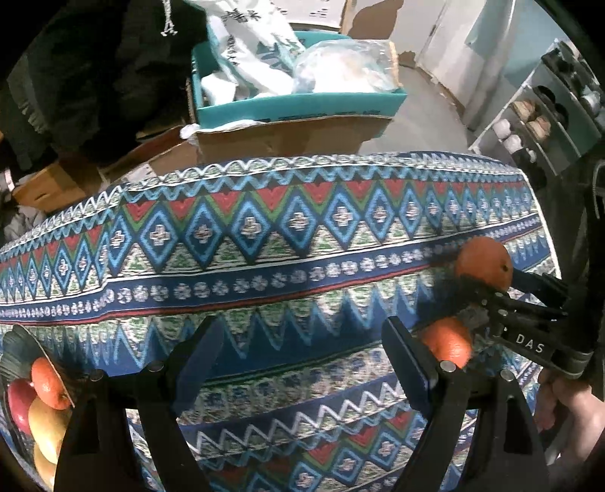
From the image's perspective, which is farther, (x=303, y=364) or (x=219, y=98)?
(x=219, y=98)

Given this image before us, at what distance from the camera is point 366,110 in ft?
1.040

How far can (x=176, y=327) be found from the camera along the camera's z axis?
0.433 ft

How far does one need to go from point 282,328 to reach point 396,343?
0.086 meters

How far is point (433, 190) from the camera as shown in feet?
0.676

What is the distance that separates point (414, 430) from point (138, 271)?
257 mm

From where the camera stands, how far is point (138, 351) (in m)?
0.116

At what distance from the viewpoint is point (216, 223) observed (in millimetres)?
159

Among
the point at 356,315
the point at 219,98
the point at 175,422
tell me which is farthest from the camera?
the point at 219,98

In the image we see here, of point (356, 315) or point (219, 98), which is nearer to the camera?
point (356, 315)

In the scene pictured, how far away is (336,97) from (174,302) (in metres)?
0.321

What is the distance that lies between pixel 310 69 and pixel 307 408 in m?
0.429

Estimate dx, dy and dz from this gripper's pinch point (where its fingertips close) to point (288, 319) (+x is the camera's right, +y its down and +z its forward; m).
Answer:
(-0.009, 0.010, 0.029)

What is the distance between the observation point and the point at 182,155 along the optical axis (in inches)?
17.59

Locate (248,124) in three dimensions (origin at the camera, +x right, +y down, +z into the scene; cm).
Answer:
(-7.2, -17.7, 27.3)

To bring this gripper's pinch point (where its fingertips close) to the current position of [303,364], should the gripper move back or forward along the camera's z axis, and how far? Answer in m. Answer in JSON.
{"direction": "forward", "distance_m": 0.020}

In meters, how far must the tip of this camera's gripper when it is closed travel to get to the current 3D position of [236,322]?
0.048

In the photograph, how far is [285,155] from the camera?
1.216 feet

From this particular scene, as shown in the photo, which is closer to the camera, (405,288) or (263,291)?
(263,291)

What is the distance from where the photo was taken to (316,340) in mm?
159

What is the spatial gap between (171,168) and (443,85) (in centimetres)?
168.2

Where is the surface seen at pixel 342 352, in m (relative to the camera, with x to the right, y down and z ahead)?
(0.031, 0.072, 0.160)

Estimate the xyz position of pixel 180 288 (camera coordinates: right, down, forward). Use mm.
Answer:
(-82, 23, 142)

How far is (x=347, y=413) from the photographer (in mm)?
143

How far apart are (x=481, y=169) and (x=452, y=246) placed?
0.459 ft

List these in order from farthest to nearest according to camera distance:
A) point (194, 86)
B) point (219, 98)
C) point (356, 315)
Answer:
point (219, 98) > point (194, 86) > point (356, 315)

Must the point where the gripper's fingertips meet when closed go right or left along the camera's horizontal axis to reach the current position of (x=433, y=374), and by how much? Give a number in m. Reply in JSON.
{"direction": "right", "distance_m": 0.048}
